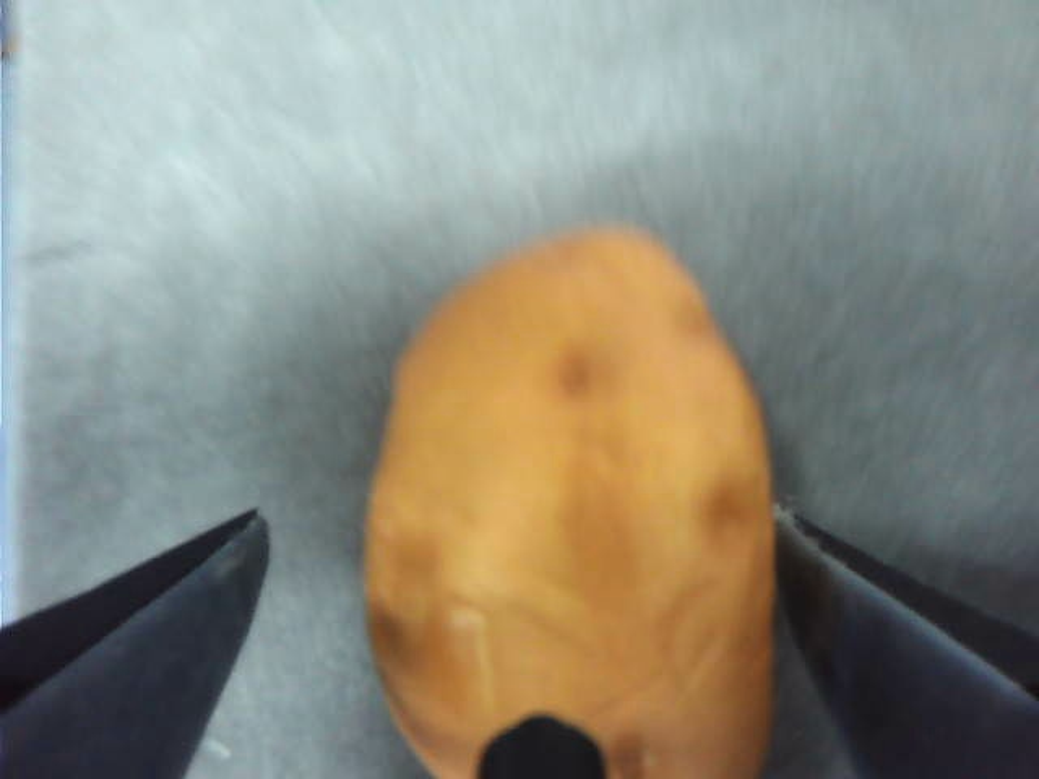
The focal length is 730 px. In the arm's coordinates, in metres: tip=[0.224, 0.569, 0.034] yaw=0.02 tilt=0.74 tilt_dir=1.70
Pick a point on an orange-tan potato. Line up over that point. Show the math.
Orange-tan potato: at (570, 521)
Where the gripper would land: (531, 528)
Gap right in the image: about 0.009 m
Gap up in the image: about -0.007 m
Image right, in the arm's axes = (cos(yaw), sin(yaw)) = (cos(0.02), sin(0.02)) = (1.000, 0.020)
Image up, in the arm's axes = (-sin(yaw), cos(yaw)) = (-0.020, 1.000)
Move = gap right * image right + gap up * image up = 0.009 * (1.000, 0.020) + (-0.007) * (-0.020, 1.000) = (0.009, -0.007) m
Target = tip + move = (0.224, 0.569) + (0.009, -0.007) = (0.233, 0.562) m
Length of the move = sqrt(0.009^2 + (-0.007)^2) = 0.011 m
Already lined up (within 0.02 m)? 0.011 < 0.02, so yes
